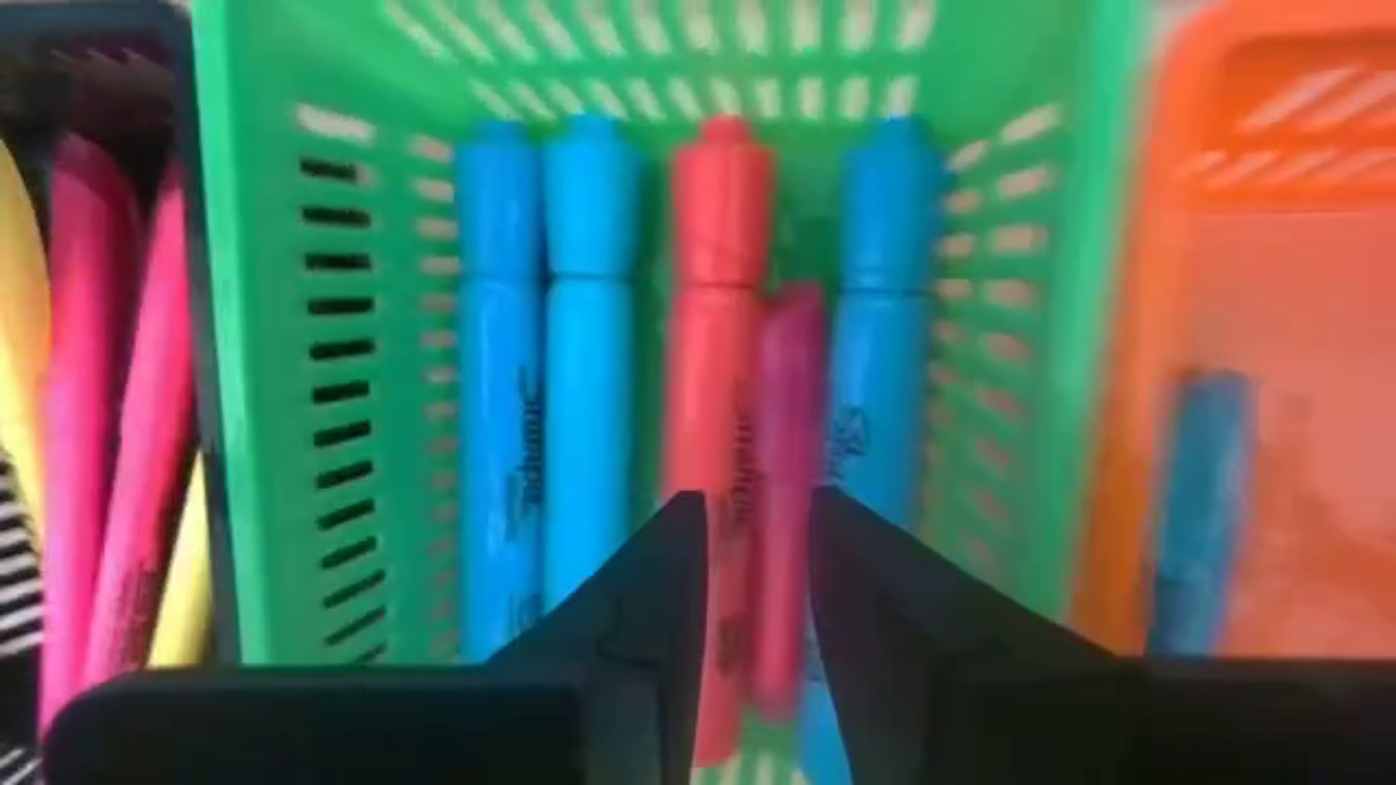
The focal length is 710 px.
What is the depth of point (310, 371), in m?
0.114
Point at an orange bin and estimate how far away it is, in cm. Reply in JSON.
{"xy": [1257, 275], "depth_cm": 12.0}
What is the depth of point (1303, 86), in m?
0.081
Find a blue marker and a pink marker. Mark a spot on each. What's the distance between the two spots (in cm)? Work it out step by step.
Blue marker: pixel (496, 160), depth ≈ 13.1 cm
Pink marker: pixel (792, 334), depth ≈ 12.7 cm
Offset across the image ≈ 6.3 cm
Depth offset = 13.1 - 12.7 = 0.4 cm
Distance = sqrt(offset across the image^2 + depth offset^2) = sqrt(6.3^2 + 0.4^2) = 6.3 cm
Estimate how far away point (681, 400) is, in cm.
13.1
